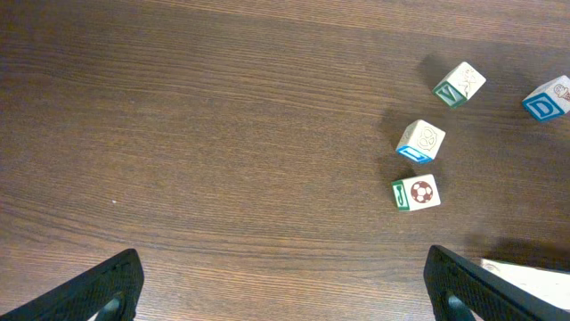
(1) To check whether a tray fits between them, you run a ruler from the soccer-ball block at 416,194 toward the blue-marked block at 541,106. Which way in the picture does it point, left or right?
Solution: right
(2) If I'm looking into the lens and want the blue-marked block at 541,106 moved next to the soccer-ball block at 416,194, do I move it to my right or left?
Solution: right
(3) If the items were numbered upward starting from the bottom of the picture, which of the blue-marked block at 541,106 or the soccer-ball block at 416,194 gets the larger number?
Solution: the blue-marked block
